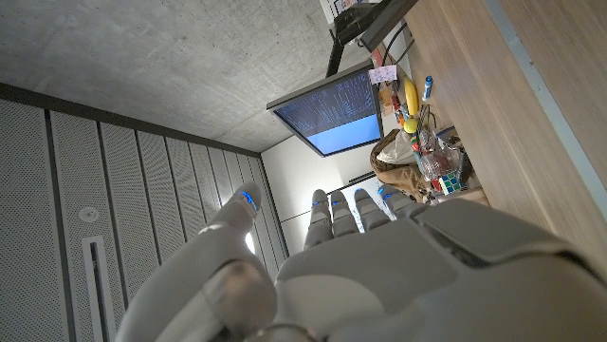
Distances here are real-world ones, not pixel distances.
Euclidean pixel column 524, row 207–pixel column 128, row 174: 1721 millimeters
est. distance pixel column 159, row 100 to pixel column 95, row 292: 1041 millimeters
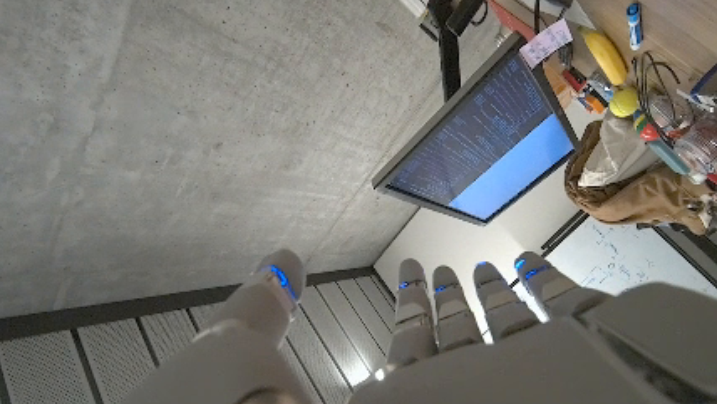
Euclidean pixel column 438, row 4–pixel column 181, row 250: 1223 millimeters
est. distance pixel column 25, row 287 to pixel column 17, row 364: 212 millimeters
